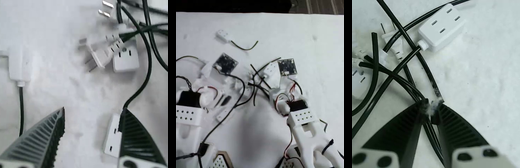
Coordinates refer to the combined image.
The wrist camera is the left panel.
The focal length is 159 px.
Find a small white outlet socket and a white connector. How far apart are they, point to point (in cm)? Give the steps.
Small white outlet socket: at (112, 135), depth: about 19.6 cm
White connector: at (17, 65), depth: about 19.8 cm
Difference in the image plane: about 14.6 cm
Depth difference = 19.8 - 19.6 = 0.2 cm
Distance = sqrt(difference in the image plane^2 + depth difference^2) = sqrt(14.6^2 + 0.2^2) = 14.6 cm
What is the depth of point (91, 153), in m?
0.203
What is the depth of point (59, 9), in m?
0.199
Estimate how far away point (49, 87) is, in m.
0.212
